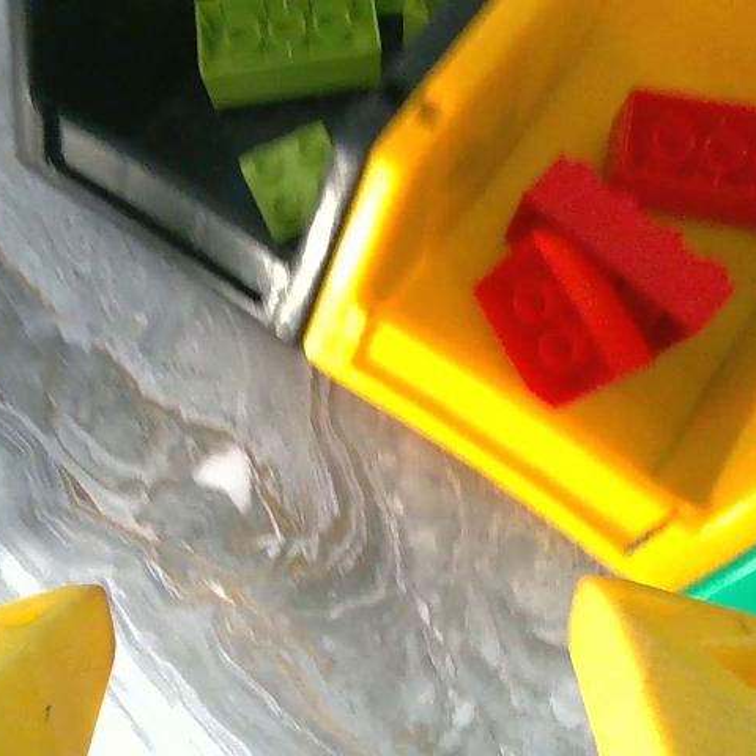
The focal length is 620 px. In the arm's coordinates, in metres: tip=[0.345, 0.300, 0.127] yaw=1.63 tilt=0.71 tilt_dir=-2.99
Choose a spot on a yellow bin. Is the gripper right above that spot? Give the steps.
Yellow bin: at (670, 471)
Spot straight below the gripper: (368, 577)
Gap right in the image ≈ 0.092 m
Gap up in the image ≈ 0.030 m
Image right, in the arm's axes = (cos(yaw), sin(yaw)) = (cos(1.63), sin(1.63)) = (-0.059, 0.998)
Image up, in the arm's axes = (-sin(yaw), cos(yaw)) = (-0.998, -0.059)
Move = gap right × image right + gap up × image up = 0.092 × (-0.059, 0.998) + 0.030 × (-0.998, -0.059) = (-0.035, 0.090) m
Goal = tip + move = (0.345, 0.300) + (-0.035, 0.090) = (0.310, 0.390) m
Distance to move = √((-0.035)² + 0.090²) = 0.097 m
Lined up (within 0.02 m)? 0.097 ≥ 0.02, so no
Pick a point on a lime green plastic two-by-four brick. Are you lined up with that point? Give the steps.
Lime green plastic two-by-four brick: at (266, 51)
Spot straight below the gripper: (368, 577)
Gap right in the image ≈ -0.029 m
Gap up in the image ≈ 0.180 m
Image right, in the arm's axes = (cos(yaw), sin(yaw)) = (cos(1.63), sin(1.63)) = (-0.059, 0.998)
Image up, in the arm's axes = (-sin(yaw), cos(yaw)) = (-0.998, -0.059)
Move = gap right × image right + gap up × image up = -0.029 × (-0.059, 0.998) + 0.180 × (-0.998, -0.059) = (-0.178, -0.040) m
Goal = tip + move = (0.345, 0.300) + (-0.178, -0.040) = (0.167, 0.260) m
Distance to move = √((-0.178)² + (-0.040)²) = 0.182 m
Lined up (within 0.02 m)? 0.182 ≥ 0.02, so no
